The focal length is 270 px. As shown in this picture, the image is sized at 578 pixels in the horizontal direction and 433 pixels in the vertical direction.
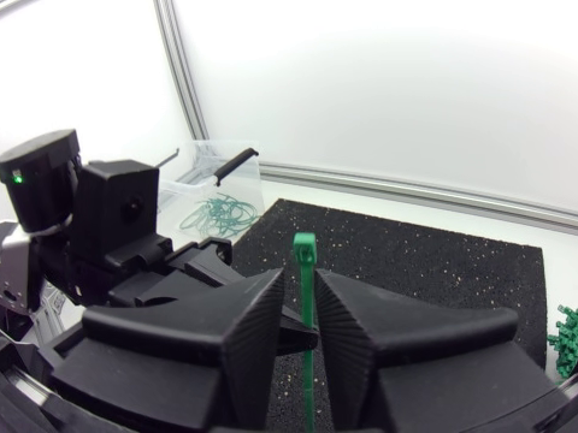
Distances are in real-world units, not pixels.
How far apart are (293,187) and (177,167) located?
32.4cm

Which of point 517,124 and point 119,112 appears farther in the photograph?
point 119,112

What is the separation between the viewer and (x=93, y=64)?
503 mm

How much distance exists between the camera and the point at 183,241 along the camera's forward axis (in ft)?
2.05

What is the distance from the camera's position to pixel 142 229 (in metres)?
0.14

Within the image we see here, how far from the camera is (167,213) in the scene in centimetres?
74.2

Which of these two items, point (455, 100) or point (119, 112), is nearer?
point (455, 100)

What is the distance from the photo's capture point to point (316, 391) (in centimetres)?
29.8

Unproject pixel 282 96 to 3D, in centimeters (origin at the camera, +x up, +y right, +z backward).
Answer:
(29.8, -1.9, -63.8)

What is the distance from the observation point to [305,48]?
1.714 feet

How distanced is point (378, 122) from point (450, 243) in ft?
0.98

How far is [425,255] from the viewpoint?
43.0 cm

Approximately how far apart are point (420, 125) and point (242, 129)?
504mm

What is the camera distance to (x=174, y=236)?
64.7 centimetres

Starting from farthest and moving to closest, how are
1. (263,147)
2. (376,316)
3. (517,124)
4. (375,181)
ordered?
1. (263,147)
2. (375,181)
3. (517,124)
4. (376,316)

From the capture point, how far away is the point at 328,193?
2.181ft

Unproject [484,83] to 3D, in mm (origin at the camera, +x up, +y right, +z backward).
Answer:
(243, 359, -365)

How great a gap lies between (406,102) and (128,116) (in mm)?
717

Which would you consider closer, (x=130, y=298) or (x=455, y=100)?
(x=130, y=298)

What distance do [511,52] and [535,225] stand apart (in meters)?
0.36

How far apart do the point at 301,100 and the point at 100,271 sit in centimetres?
59.9

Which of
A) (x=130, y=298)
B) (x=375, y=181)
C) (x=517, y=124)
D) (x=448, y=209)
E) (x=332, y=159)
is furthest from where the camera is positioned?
(x=332, y=159)

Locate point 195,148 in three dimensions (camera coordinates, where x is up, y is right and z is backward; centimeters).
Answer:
(17.6, -24.7, -67.6)
